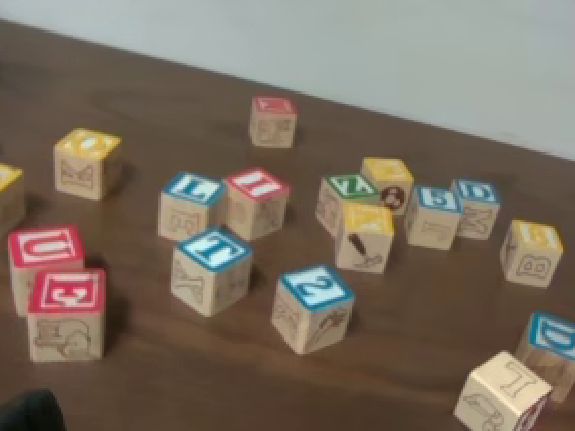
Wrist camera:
Check which of the spot at (244, 208) and the spot at (210, 389) is farther from the camera.
[A] the spot at (244, 208)
[B] the spot at (210, 389)
A
Based on this photo, what's the distance between the spot at (210, 389) and the spot at (41, 301)?
[A] 0.08 meters
[B] 0.29 meters
[C] 0.16 meters
A
Distance of the spot at (183, 15) from the lens?
[A] 0.61 meters
[B] 1.08 meters
A
How much greater is the camera distance to the spot at (441, 287) than to the spot at (41, 301)?
[A] 0.02 meters
[B] 0.05 meters
[C] 0.10 meters
C
The spot at (137, 316) or the spot at (3, 141): which one is nearer the camera?
[A] the spot at (137, 316)
[B] the spot at (3, 141)
A
Work out how far the spot at (3, 141) is from the spot at (441, 287).
[A] 0.31 meters
[B] 0.15 meters
A
